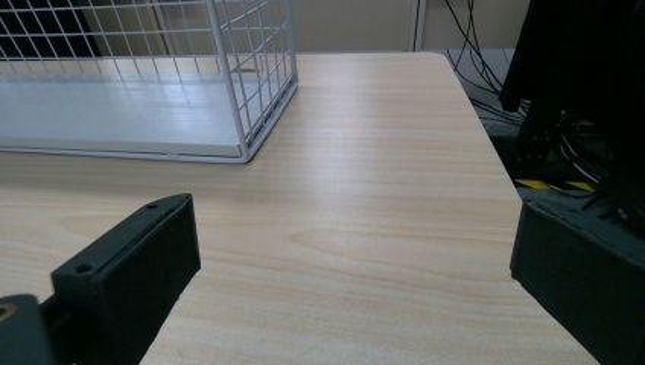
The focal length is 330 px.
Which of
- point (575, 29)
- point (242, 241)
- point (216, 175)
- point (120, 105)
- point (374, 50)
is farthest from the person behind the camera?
point (374, 50)

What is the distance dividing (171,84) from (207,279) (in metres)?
0.26

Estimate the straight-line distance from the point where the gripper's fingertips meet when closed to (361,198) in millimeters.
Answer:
93

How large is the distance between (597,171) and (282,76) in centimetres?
126.5

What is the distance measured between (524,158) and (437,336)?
1.35m

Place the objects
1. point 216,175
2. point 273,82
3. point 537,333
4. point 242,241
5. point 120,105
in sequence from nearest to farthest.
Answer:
point 537,333
point 242,241
point 216,175
point 120,105
point 273,82

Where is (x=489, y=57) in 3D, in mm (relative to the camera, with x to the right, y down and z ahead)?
(724, -542, 1423)

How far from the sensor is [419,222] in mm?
185

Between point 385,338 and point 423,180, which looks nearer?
point 385,338

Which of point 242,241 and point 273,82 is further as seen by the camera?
point 273,82

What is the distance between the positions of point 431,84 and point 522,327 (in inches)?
10.47

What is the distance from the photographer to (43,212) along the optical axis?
0.21m

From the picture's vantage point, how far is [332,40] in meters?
1.51

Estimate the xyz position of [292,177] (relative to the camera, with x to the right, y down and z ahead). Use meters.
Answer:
(-0.020, -0.003, 0.226)

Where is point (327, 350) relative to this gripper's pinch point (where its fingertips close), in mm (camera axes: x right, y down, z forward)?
(-6, 61, 19)

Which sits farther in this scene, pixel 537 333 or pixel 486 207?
pixel 486 207

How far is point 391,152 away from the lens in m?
0.24

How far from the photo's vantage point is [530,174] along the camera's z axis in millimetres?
1245

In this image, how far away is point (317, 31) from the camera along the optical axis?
1.50 metres

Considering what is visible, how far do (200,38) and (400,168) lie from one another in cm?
167.9

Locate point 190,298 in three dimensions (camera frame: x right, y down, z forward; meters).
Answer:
(-0.061, 0.055, 0.154)

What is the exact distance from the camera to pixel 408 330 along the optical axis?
0.448 ft

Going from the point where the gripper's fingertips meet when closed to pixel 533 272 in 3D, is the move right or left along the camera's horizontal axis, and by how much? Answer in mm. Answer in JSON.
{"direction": "right", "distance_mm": 46}

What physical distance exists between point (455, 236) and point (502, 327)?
51 millimetres

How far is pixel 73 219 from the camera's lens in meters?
0.20

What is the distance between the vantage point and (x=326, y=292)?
0.15m

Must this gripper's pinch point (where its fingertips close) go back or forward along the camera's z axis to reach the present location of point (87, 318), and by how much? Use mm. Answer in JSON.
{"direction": "back", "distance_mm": 56}
